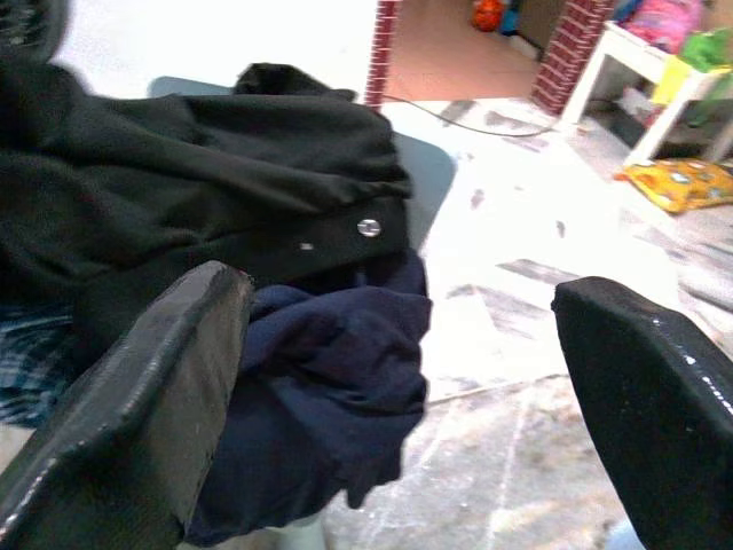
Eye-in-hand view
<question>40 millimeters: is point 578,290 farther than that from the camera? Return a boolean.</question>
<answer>True</answer>
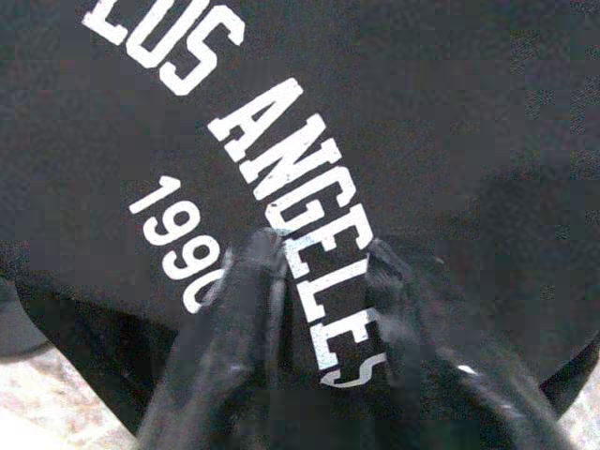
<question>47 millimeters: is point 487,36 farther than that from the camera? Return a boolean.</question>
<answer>True</answer>
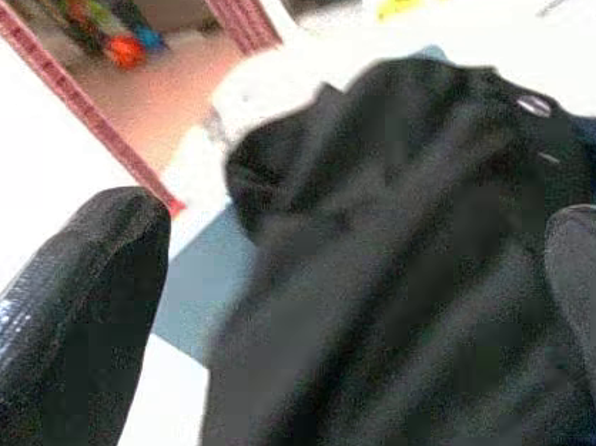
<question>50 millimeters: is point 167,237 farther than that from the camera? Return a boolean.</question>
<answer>True</answer>
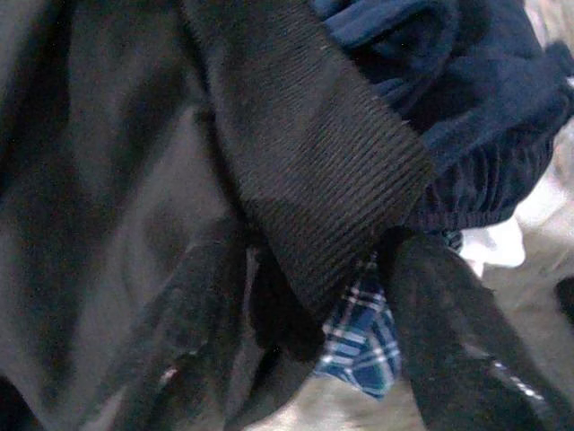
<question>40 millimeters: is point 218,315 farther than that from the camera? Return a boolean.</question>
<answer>True</answer>
